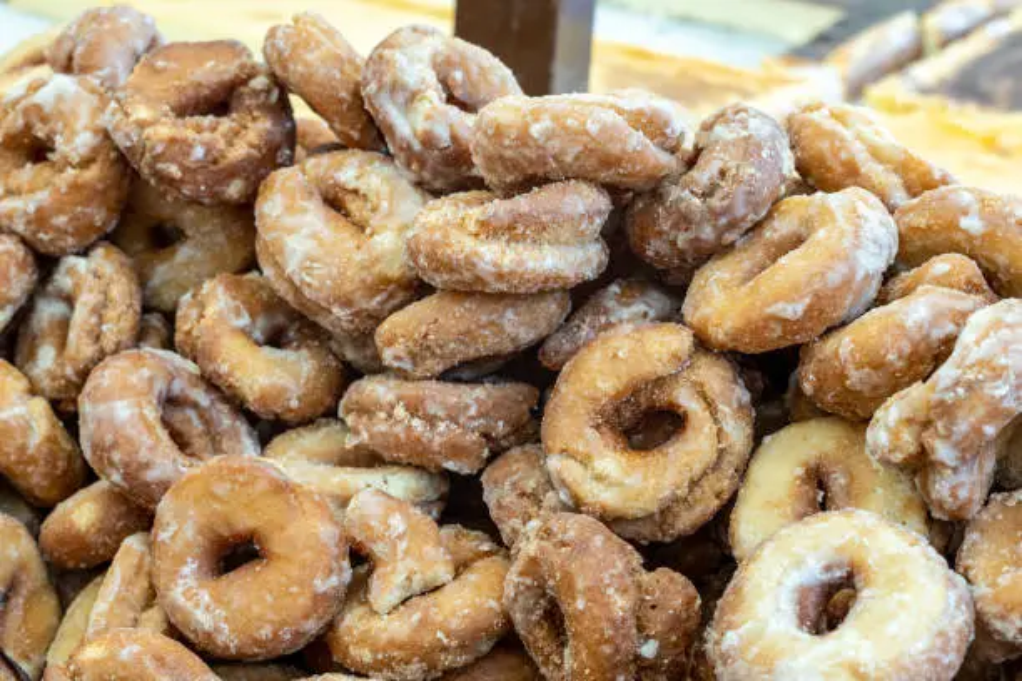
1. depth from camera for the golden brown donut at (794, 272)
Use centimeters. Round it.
59
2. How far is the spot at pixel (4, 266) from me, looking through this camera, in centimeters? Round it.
69
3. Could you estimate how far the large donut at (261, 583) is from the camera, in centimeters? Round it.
60
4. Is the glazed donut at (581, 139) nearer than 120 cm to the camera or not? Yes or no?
yes
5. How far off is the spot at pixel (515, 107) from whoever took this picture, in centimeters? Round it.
61
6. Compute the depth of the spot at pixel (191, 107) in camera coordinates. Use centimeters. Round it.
70
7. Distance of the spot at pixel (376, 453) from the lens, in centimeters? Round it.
65
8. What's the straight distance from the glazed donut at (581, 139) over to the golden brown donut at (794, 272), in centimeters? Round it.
8
